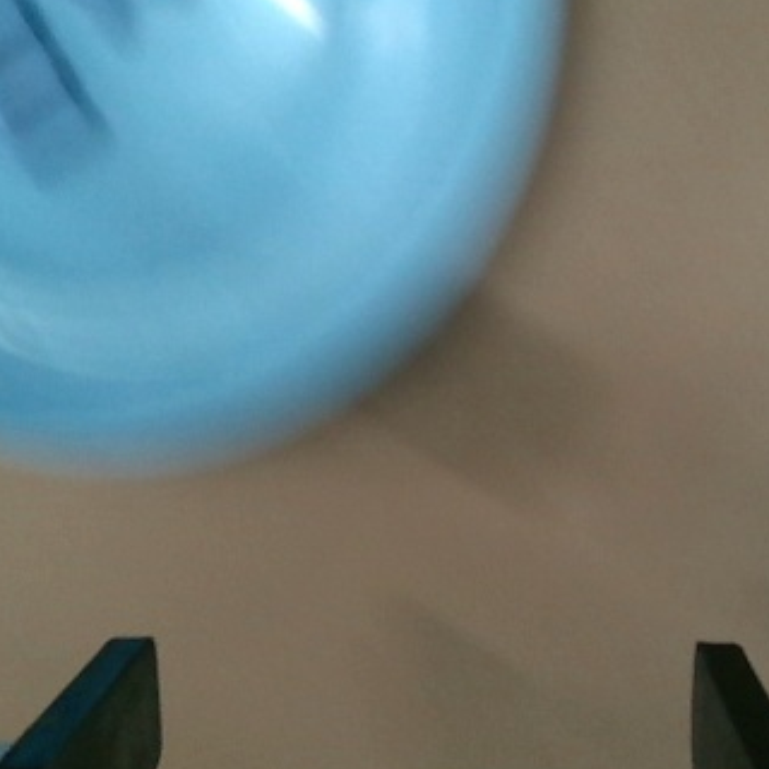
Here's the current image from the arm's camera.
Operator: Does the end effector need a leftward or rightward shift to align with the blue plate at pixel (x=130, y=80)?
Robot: left
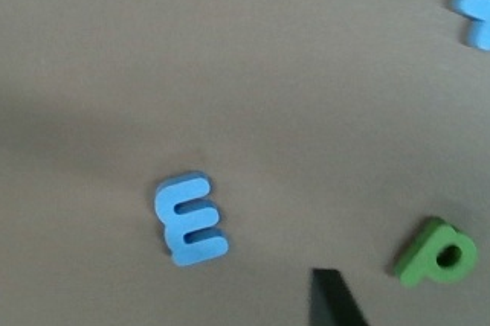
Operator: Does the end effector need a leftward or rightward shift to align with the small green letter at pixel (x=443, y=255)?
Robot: right
